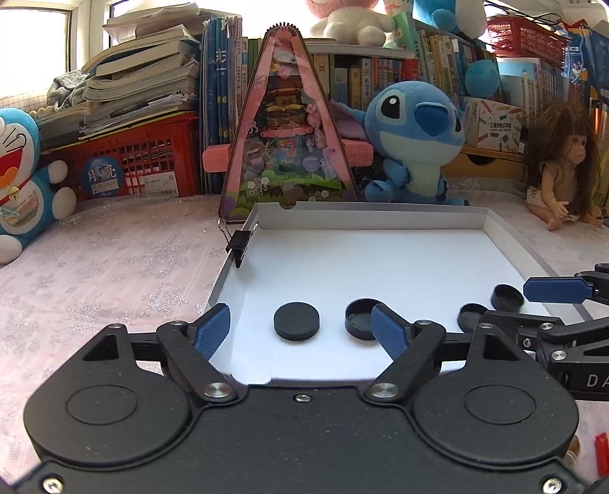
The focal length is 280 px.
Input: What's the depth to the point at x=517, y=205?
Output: 41.5 cm.
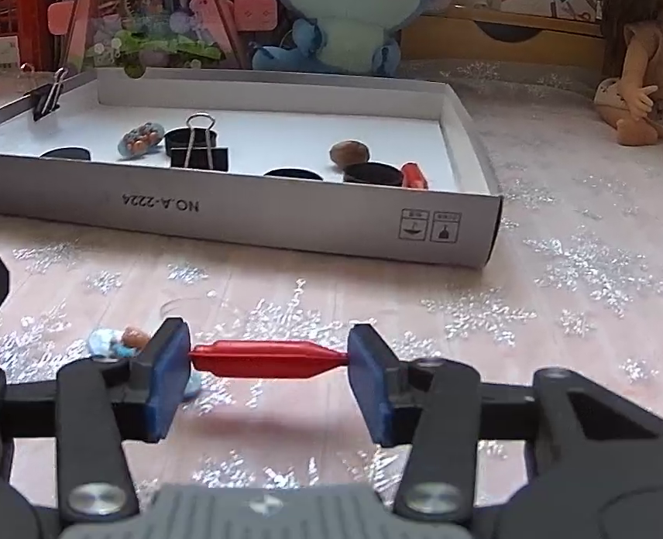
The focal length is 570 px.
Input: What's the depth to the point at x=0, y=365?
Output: 17.9 cm.
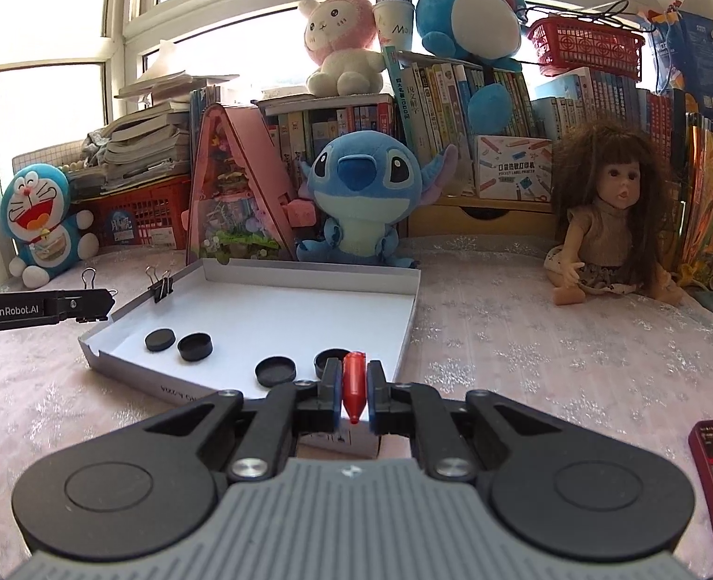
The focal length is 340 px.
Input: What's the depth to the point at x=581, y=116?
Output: 41.0 cm.
